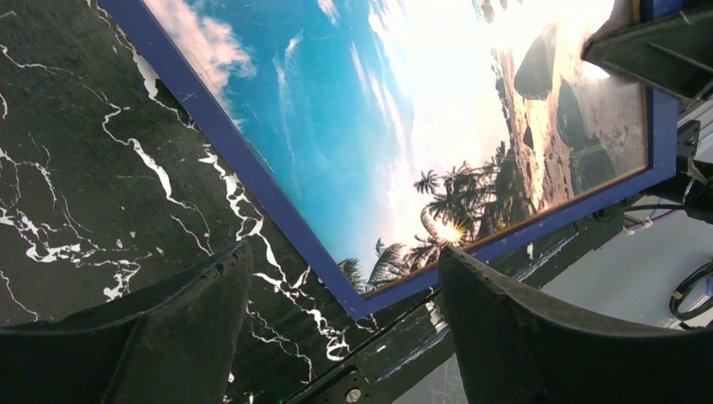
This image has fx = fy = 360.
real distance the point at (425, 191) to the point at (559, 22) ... 16.2 centimetres
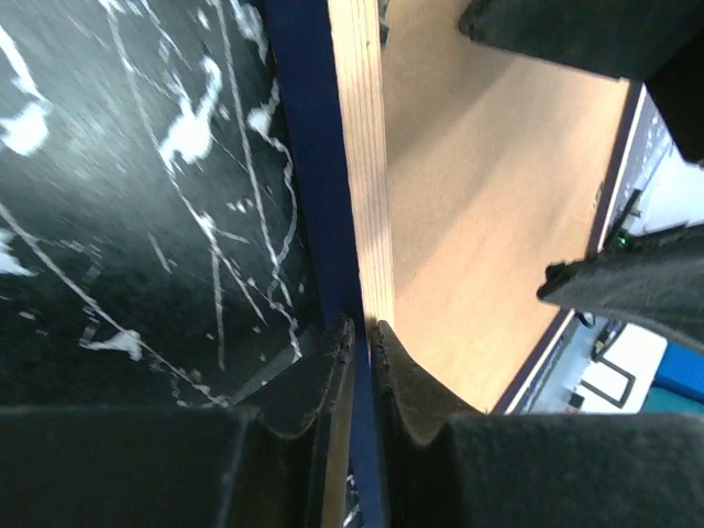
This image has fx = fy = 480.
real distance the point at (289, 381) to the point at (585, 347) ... 82.9 centimetres
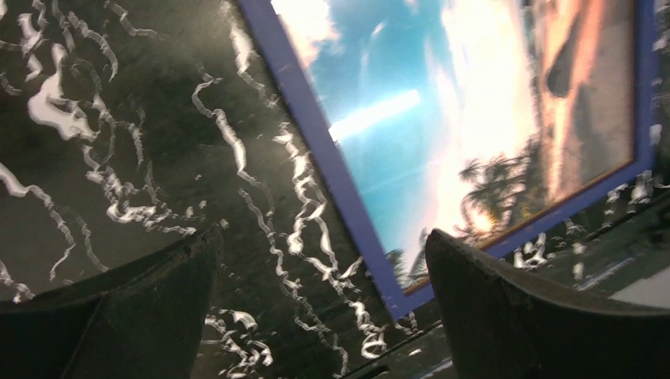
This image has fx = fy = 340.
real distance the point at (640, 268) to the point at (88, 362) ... 64.6 centimetres
